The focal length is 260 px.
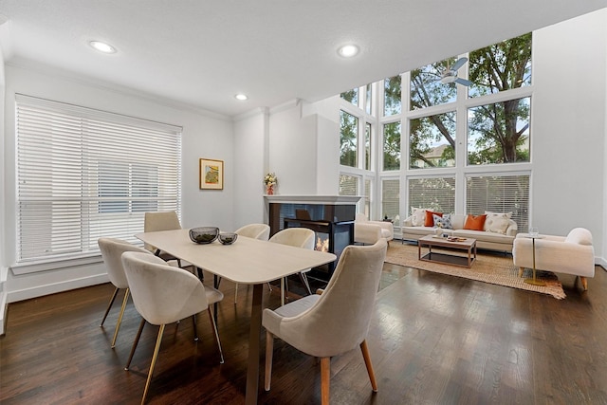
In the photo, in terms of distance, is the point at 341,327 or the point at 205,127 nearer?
the point at 341,327

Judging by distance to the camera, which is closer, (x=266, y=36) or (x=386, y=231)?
(x=266, y=36)

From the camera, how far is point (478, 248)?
17.4 feet

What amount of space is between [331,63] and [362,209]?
446 centimetres

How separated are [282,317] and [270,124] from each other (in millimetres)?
3543

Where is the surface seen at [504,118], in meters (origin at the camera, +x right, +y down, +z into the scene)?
(4.32, -1.82, 5.51)

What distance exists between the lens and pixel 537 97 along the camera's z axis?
504 centimetres

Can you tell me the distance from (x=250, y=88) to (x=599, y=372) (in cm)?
414

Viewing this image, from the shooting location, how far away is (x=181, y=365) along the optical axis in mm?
1717

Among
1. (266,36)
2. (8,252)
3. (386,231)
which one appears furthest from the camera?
(386,231)

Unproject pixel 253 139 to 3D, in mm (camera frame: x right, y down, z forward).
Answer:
(-851, -1069, 4367)

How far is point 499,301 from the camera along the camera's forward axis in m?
2.80

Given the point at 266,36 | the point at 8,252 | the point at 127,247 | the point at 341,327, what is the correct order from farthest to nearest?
the point at 8,252 > the point at 266,36 > the point at 127,247 > the point at 341,327

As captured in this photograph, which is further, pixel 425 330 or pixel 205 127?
pixel 205 127

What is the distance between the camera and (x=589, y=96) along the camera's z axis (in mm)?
4504

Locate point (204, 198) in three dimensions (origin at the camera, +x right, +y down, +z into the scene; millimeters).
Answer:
(-1670, -64, 4309)

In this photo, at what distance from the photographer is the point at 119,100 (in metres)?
3.43

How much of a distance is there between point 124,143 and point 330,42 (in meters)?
3.02

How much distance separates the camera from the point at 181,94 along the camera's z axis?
3.63m

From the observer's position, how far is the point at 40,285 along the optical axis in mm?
2871

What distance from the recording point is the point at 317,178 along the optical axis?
381cm

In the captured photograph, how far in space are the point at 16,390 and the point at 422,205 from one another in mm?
6986

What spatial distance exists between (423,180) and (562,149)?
254 cm
